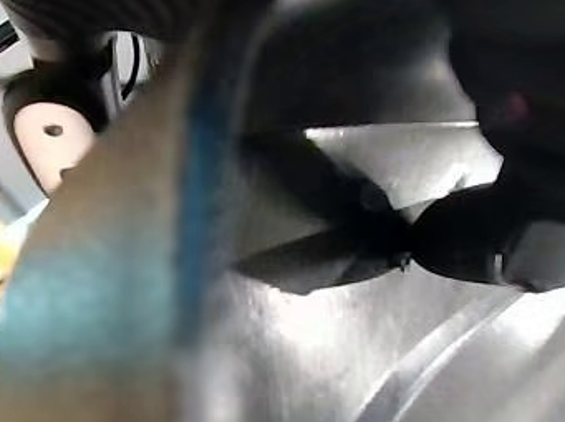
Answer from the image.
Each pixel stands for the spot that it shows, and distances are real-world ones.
- Quick check: how far is point (88, 110) from point (371, 356)?
- 8.1 cm
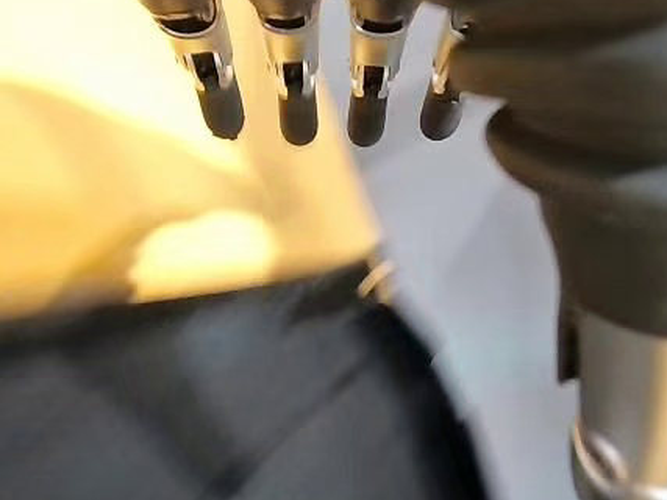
- Quick check: how far is point (566, 366) from point (402, 494)?
- 10.4 cm
